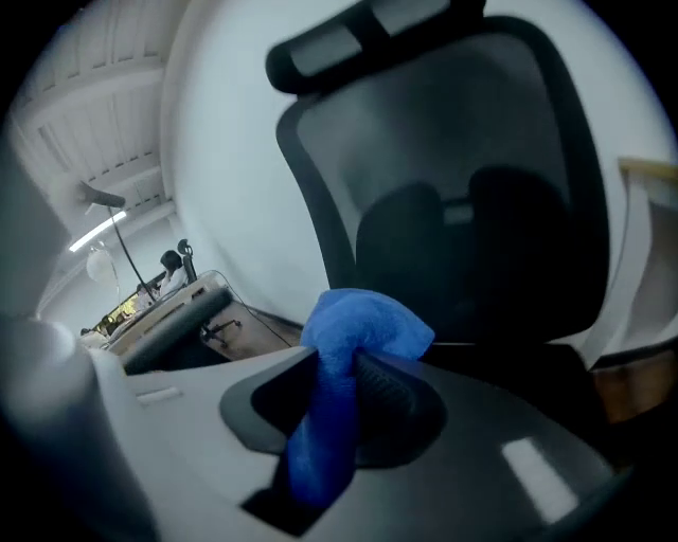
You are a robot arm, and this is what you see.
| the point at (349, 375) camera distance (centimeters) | 9.6 |
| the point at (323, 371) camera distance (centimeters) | 9.5 |
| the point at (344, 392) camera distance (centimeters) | 9.3 |
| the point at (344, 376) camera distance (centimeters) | 9.5 |
